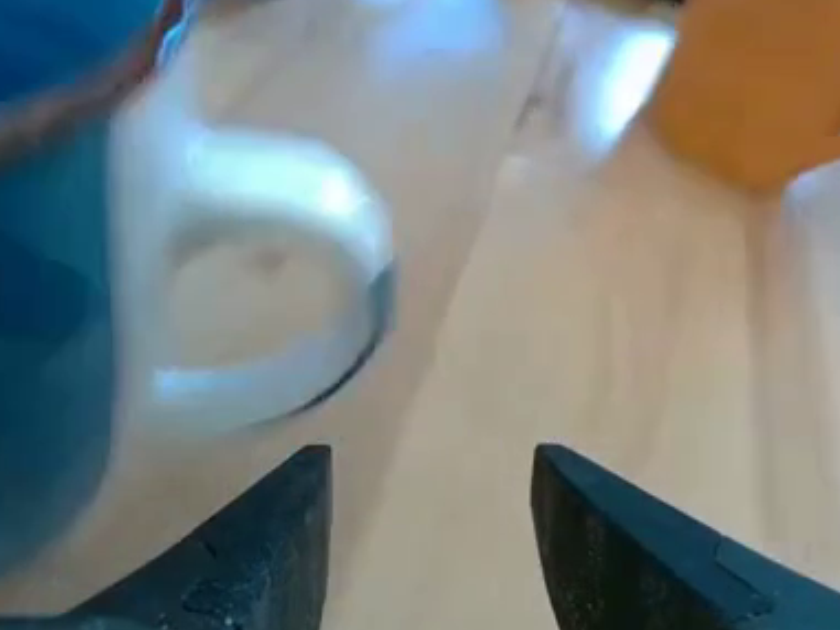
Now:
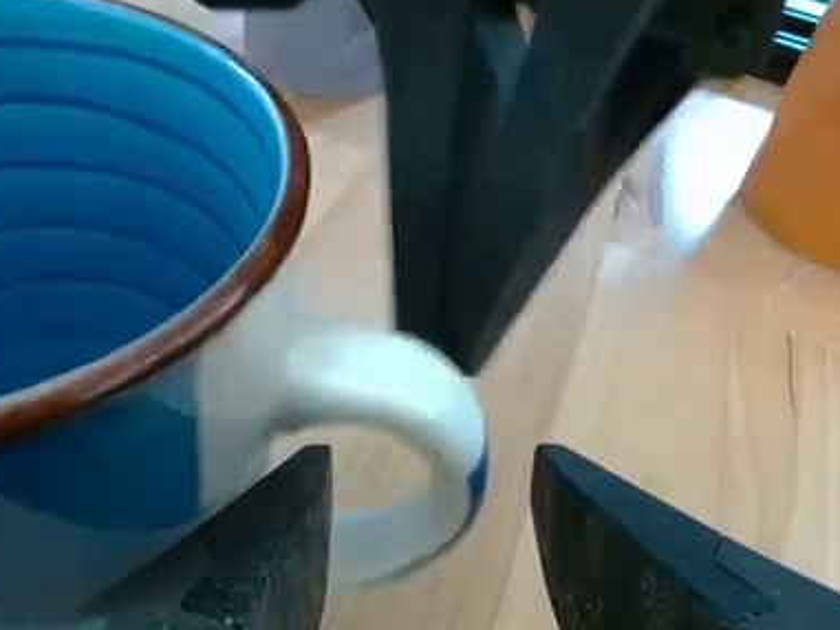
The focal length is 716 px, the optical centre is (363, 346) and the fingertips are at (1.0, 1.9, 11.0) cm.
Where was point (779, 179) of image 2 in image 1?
[679, 96]
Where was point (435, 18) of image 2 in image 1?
out of view
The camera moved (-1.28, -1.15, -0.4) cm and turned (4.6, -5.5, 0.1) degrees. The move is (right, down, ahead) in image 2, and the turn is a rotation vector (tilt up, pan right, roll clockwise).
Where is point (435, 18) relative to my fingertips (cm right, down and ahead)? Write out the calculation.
In image 1: out of view, so can't triangulate
Depth ≈ 10.8 cm
Right of the camera = (x − centre x) × depth ÷ focal length = (435 − 363) × 10.8 ÷ 716 = 1.1 cm
Down from the camera = (y − centre y) × depth ÷ focal length = (18 − 346) × 10.8 ÷ 716 = -4.9 cm
From the fingertips = (right, down, depth) − fingertips = (1.1, -4.9, 10.8) − (1.0, 1.9, 11.0) = (0.1, -6.8, -0.2) cm
Between the fingers? no
